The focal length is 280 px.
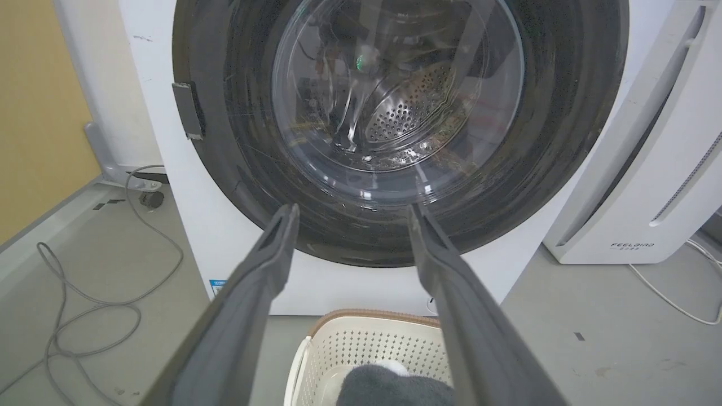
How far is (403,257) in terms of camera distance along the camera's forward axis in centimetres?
42.6

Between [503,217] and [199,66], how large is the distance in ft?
1.376

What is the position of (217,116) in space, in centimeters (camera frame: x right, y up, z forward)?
(-15.6, 9.0, 30.6)

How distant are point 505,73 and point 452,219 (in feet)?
0.658

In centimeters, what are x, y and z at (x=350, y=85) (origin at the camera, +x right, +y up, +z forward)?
(-0.9, 14.7, 36.5)

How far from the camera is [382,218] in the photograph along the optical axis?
40.5 centimetres

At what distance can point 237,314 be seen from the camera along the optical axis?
0.067 metres

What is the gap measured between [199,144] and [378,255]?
0.932 feet

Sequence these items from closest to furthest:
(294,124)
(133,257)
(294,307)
(294,124) → (294,307) → (133,257)

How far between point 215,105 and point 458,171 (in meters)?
0.328

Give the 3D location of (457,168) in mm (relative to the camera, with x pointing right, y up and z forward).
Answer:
(148, 42, 406)

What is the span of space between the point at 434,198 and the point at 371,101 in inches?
6.62

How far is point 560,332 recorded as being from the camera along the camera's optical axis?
24.39 inches

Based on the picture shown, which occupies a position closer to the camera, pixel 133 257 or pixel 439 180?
pixel 439 180

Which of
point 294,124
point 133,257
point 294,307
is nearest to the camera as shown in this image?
point 294,124

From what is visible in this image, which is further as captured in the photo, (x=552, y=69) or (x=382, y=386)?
(x=382, y=386)

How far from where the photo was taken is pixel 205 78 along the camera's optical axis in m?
0.284

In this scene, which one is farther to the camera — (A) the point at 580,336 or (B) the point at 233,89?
(A) the point at 580,336

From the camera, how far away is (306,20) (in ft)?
0.985

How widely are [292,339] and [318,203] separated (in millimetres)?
335

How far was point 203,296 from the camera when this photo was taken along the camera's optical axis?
624 mm

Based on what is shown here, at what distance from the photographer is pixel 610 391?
513mm

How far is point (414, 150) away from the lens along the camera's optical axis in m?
0.423
